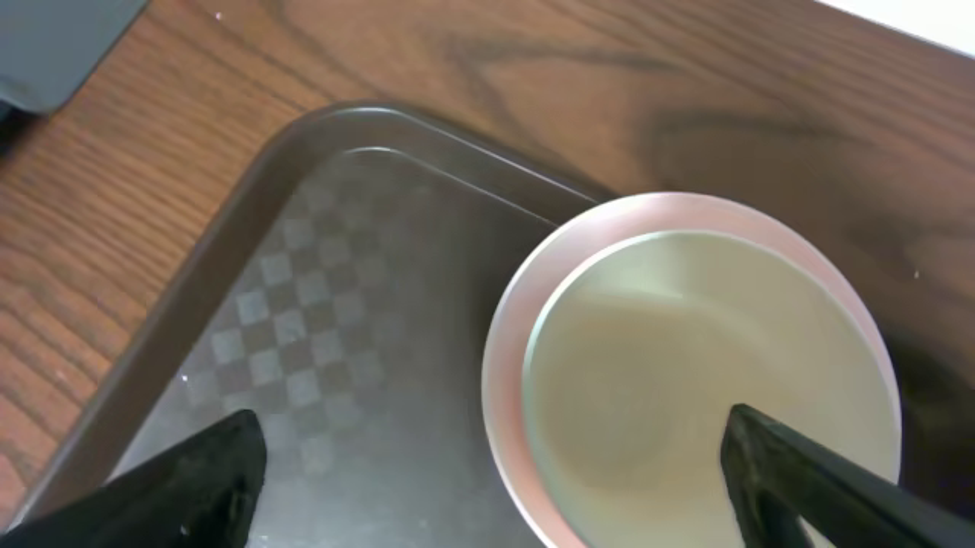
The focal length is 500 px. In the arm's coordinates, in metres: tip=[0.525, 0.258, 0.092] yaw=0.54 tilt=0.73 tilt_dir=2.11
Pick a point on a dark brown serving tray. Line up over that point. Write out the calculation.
Dark brown serving tray: at (316, 326)
Spot straight below the gripper: (484, 444)
Gap right in the picture ≈ -0.067 m
Gap up in the picture ≈ 0.042 m
Picture right, in the arm's axes = (cos(yaw), sin(yaw)) = (cos(0.54), sin(0.54)) = (0.858, 0.514)
Picture up, in the arm's axes = (-sin(yaw), cos(yaw)) = (-0.514, 0.858)
Move = gap right × picture right + gap up × picture up = -0.067 × (0.858, 0.514) + 0.042 × (-0.514, 0.858) = (-0.079, 0.002) m
New position = tip + move = (0.525, 0.258) + (-0.079, 0.002) = (0.446, 0.260) m
Distance to move = √((-0.079)² + 0.002²) = 0.079 m
Already lined up (within 0.02 m)? 0.079 ≥ 0.02, so no
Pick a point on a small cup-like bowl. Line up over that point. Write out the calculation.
Small cup-like bowl: at (689, 328)
Spot straight below the gripper: (484, 444)
Gap right in the picture ≈ 0.072 m
Gap up in the picture ≈ 0.038 m
Picture right, in the arm's axes = (cos(yaw), sin(yaw)) = (cos(0.54), sin(0.54)) = (0.858, 0.514)
Picture up, in the arm's axes = (-sin(yaw), cos(yaw)) = (-0.514, 0.858)
Move = gap right × picture right + gap up × picture up = 0.072 × (0.858, 0.514) + 0.038 × (-0.514, 0.858) = (0.042, 0.070) m
New position = tip + move = (0.525, 0.258) + (0.042, 0.070) = (0.567, 0.328) m
Distance to move = √(0.042² + 0.070²) = 0.082 m
Already lined up (within 0.02 m)? 0.082 ≥ 0.02, so no
